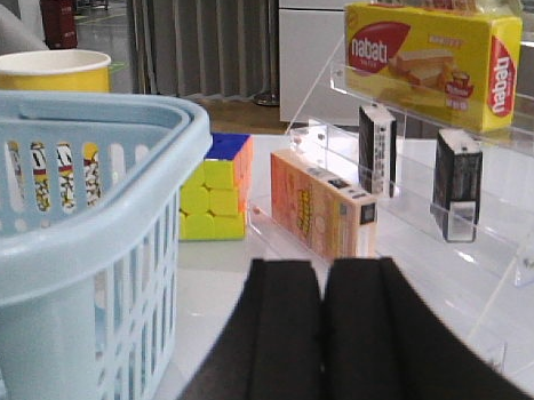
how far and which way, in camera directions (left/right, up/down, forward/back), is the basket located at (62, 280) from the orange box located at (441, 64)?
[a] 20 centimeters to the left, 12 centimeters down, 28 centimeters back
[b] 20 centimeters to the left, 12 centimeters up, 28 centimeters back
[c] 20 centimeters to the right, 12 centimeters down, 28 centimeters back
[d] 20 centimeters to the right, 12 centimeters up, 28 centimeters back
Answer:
a
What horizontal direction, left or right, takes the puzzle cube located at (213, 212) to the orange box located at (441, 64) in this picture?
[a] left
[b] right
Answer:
b
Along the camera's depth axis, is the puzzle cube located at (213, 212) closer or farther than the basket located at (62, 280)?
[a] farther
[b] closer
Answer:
a
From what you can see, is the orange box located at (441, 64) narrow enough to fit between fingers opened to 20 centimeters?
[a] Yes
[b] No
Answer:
a
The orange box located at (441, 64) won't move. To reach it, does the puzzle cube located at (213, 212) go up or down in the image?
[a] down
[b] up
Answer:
b
